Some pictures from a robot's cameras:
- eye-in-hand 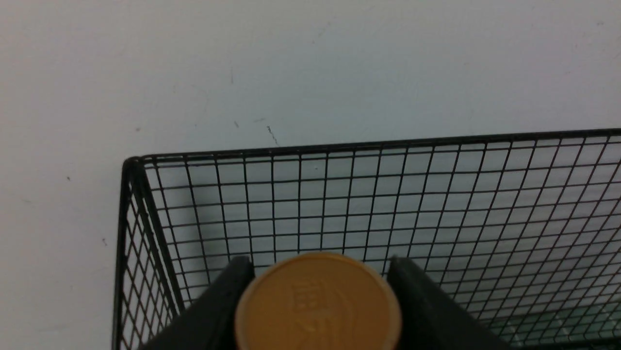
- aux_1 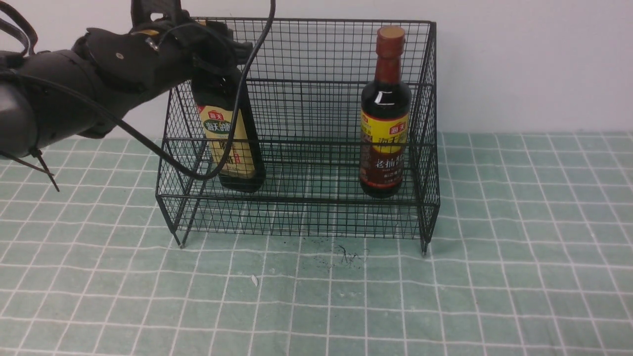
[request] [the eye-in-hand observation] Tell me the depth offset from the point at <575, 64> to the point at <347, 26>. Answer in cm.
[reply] -3.6 centimetres
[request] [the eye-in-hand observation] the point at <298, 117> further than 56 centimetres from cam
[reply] No
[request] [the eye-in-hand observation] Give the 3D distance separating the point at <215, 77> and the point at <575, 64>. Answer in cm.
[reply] 20.3 centimetres
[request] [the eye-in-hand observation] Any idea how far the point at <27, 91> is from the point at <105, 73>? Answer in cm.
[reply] 3.8 centimetres
